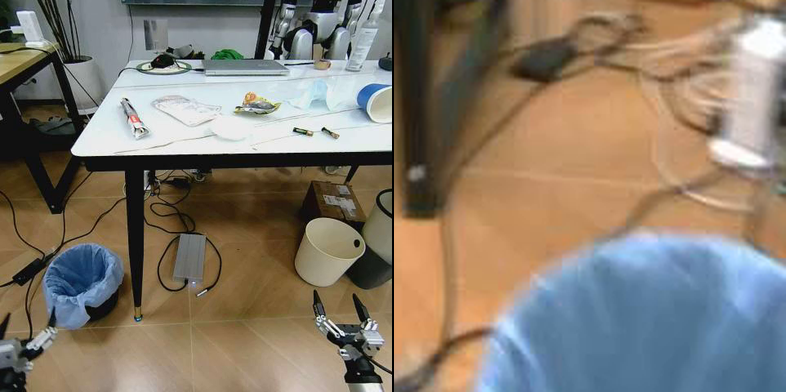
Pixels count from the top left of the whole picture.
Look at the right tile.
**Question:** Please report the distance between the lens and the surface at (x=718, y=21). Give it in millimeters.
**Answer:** 1684 millimeters

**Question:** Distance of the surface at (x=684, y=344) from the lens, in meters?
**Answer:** 0.445 meters

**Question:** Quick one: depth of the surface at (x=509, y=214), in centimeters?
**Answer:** 96.4 centimeters

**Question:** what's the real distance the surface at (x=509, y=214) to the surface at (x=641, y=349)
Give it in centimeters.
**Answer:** 54.6 centimeters

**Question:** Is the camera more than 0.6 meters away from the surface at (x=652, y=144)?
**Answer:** yes

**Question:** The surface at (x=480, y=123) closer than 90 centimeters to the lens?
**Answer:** no

